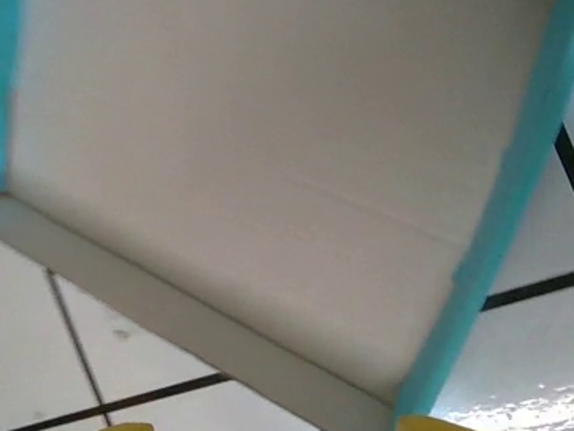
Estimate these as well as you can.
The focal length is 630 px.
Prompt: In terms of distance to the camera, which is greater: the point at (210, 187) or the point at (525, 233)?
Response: My answer is the point at (210, 187).

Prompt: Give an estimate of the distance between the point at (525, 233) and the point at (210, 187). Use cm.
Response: 10.1cm or so.

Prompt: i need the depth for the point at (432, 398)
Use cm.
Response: 18.5cm.

